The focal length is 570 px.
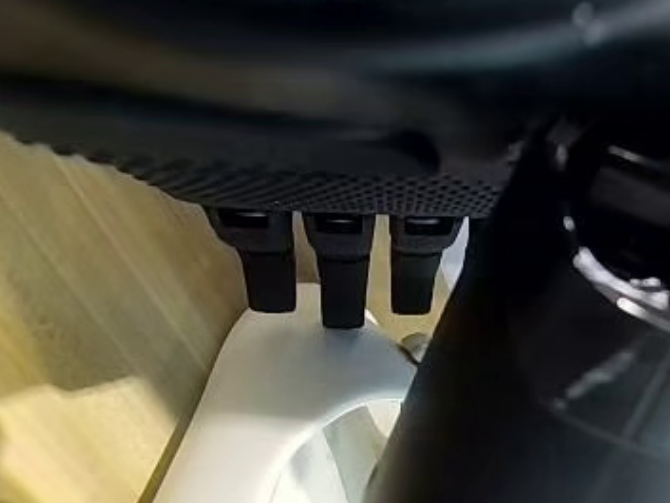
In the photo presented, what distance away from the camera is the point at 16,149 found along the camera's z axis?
6.16 inches

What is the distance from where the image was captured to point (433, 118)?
0.057m

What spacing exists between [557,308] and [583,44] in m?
0.023

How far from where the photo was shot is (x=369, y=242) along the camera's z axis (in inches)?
5.88

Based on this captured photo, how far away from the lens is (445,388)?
6.3 centimetres

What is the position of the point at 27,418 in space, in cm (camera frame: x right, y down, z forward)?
(-6.3, 3.5, 12.7)

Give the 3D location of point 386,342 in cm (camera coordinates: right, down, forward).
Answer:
(1.6, 2.9, 17.8)

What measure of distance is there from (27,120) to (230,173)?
22 mm

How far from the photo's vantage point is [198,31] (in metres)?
0.051

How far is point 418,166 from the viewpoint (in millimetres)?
67

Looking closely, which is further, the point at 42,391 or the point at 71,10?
the point at 42,391

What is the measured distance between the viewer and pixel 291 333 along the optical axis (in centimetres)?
18.5

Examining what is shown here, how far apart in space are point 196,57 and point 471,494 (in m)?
0.051

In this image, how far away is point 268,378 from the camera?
6.69 inches

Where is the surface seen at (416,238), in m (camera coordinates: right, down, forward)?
(0.020, -0.003, 0.139)

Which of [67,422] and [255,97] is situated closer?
[255,97]

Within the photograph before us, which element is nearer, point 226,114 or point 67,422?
point 226,114

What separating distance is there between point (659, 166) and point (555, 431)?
0.093 ft

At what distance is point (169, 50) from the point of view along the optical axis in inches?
2.04

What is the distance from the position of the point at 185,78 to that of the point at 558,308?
0.039m

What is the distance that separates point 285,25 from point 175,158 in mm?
22
